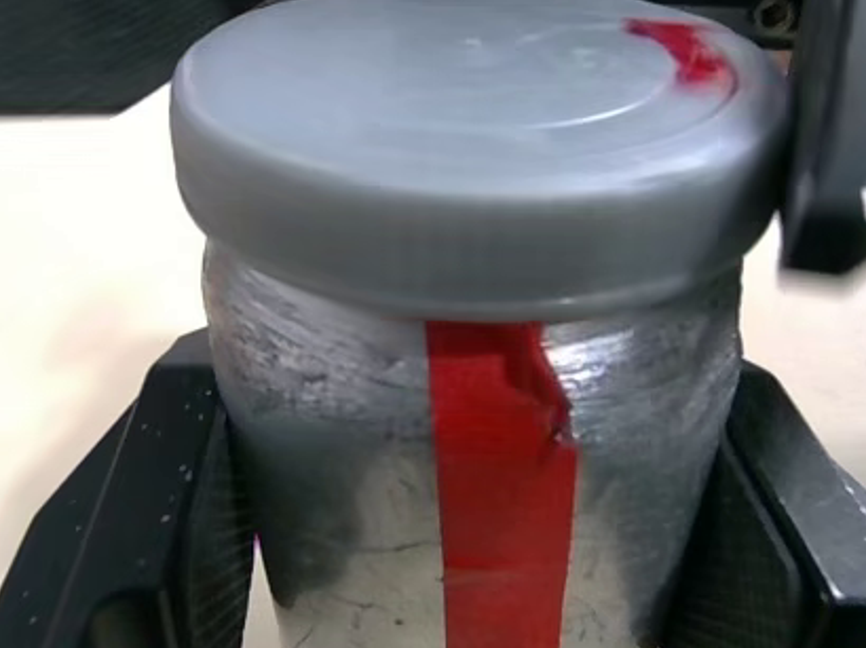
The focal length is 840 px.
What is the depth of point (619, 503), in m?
0.062
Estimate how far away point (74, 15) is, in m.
0.078
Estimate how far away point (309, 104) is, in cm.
6.2
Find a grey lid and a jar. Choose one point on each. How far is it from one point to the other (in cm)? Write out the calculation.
Grey lid: pixel (419, 148), depth ≈ 5.6 cm
Jar: pixel (453, 366), depth ≈ 5.7 cm
Offset in the image plane ≈ 1.5 cm
Depth offset = 5.7 - 5.6 = 0.1 cm
Total distance = √(offset in the image plane² + depth offset²) = √(1.5² + 0.1²) = 1.5 cm
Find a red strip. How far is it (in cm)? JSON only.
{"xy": [499, 404], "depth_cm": 5.7}
